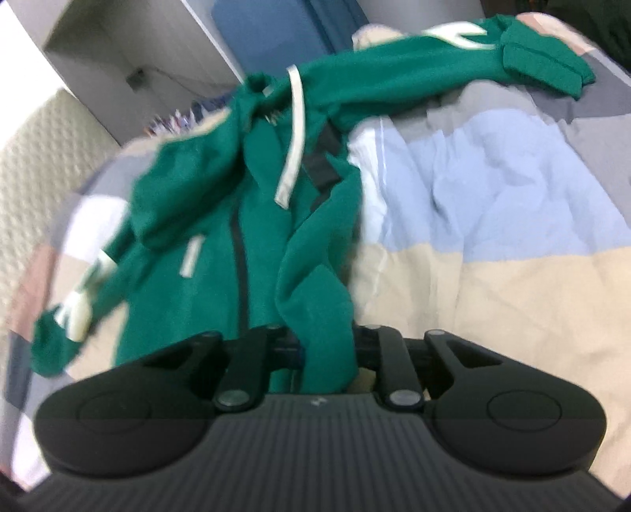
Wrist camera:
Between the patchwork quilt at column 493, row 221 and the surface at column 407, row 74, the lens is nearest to the patchwork quilt at column 493, row 221.
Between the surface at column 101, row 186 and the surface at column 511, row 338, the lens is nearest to the surface at column 511, row 338.
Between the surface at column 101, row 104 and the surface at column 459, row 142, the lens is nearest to the surface at column 459, row 142.
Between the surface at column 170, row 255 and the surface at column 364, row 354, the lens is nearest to the surface at column 364, row 354.
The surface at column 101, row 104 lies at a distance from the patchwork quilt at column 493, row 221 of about 147.2cm.
